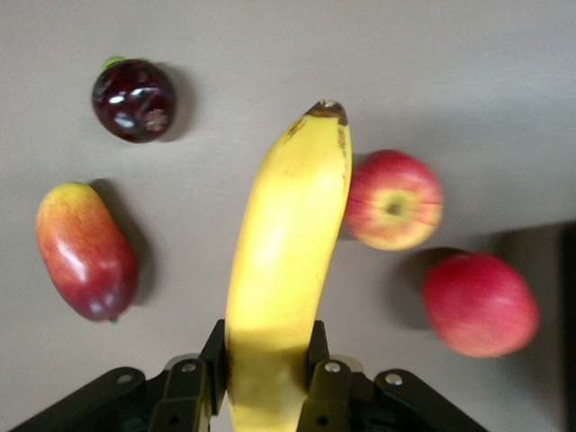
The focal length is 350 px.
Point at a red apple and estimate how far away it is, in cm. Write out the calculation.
Position in the image: (481, 308)
Opposite edges: (454, 256), (504, 355)
Apparent size = sqrt((504 - 454)^2 + (355 - 256)^2) = 111 px
Real size: about 7.8 cm
Distance = focal length * real size / apparent size = 350 * 7.8 / 111 = 24.6 cm
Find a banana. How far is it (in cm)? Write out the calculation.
Position in the image: (299, 195)
Opposite edges: (235, 256), (325, 275)
Apparent size = sqrt((325 - 235)^2 + (275 - 256)^2) = 92 px
Real size: about 3.3 cm
Distance = focal length * real size / apparent size = 350 * 3.3 / 92 = 12.6 cm
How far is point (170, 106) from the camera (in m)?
0.260
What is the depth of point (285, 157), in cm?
12.0
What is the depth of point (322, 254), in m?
0.124
